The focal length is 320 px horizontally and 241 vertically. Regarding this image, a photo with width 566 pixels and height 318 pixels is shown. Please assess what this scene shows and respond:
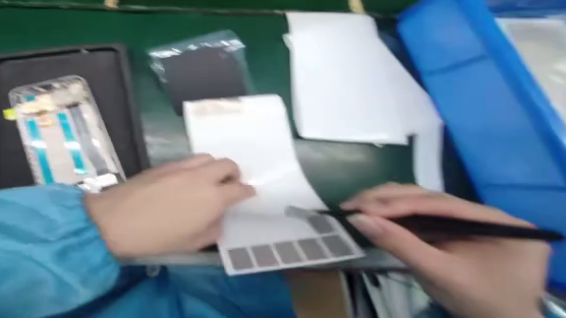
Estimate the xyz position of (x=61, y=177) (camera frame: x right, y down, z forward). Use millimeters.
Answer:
(-191, 34, 263)

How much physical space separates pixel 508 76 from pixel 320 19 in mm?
172

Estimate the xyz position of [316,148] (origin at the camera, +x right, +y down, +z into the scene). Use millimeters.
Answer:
(30, -16, 382)

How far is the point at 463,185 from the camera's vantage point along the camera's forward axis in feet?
1.424

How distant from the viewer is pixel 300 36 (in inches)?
14.88

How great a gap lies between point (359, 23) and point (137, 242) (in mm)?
385

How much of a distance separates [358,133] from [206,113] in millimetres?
156

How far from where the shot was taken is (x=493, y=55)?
0.360 meters

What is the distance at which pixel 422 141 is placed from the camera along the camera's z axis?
0.425 metres

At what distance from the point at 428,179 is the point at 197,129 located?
0.233m

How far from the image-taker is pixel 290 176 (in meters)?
0.363

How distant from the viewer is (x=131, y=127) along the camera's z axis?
0.948 feet

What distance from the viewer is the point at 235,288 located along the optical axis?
0.481m

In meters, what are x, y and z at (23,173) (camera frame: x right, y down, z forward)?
(-0.227, 0.031, 0.253)

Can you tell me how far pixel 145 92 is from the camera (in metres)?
0.311

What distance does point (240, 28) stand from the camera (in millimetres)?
356
